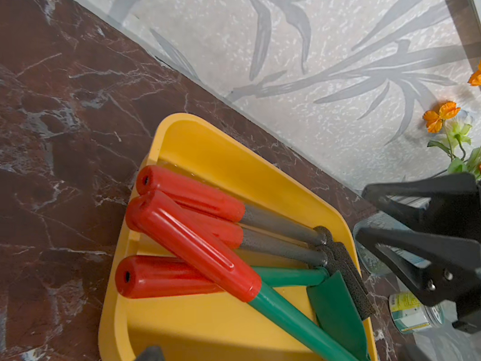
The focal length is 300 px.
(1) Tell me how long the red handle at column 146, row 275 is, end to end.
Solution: 5.8 centimeters
